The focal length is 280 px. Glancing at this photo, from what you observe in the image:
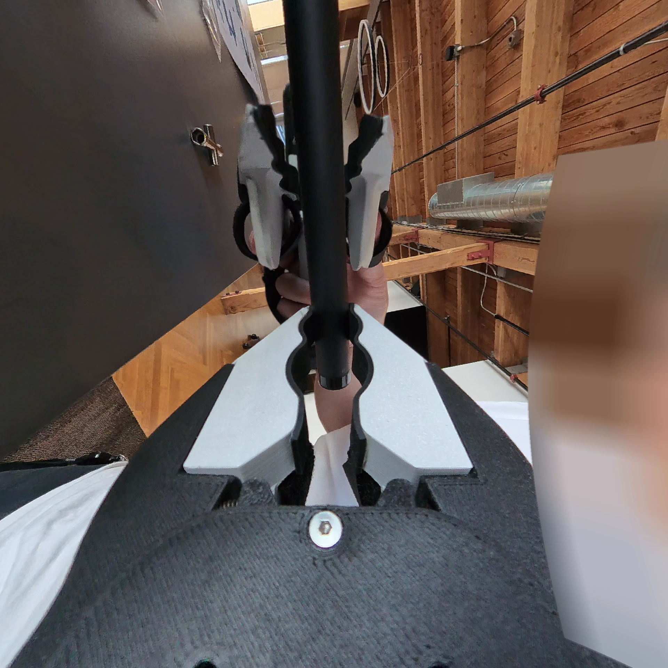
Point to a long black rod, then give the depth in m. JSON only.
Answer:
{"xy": [318, 162], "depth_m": 0.099}

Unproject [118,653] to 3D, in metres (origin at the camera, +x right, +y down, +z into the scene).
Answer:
(-0.029, 0.043, 0.038)

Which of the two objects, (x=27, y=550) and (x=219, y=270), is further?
(x=27, y=550)

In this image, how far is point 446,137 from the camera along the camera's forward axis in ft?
14.649

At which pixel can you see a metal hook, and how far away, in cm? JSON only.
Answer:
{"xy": [207, 142], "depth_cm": 20.0}

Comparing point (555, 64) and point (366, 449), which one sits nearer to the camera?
point (366, 449)

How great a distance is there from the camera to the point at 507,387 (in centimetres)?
299.8

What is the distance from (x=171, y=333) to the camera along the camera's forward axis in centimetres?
192.6

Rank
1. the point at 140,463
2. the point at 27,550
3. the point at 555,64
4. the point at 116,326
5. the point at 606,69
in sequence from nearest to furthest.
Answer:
the point at 140,463 < the point at 116,326 < the point at 27,550 < the point at 606,69 < the point at 555,64

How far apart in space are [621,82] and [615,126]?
26.0cm

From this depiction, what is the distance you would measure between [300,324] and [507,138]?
423.0 centimetres

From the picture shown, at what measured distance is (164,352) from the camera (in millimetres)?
1807

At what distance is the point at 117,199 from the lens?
11.0 cm

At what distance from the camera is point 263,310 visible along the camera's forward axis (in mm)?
4442

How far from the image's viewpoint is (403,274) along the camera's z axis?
297.4 centimetres

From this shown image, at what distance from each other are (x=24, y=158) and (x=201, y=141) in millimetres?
151

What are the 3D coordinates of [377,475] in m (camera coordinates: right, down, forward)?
(0.011, 0.036, 0.072)

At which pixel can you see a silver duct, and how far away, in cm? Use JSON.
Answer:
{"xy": [488, 198], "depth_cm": 262.7}

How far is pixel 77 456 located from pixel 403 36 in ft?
23.824

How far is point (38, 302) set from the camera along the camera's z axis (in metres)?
0.073
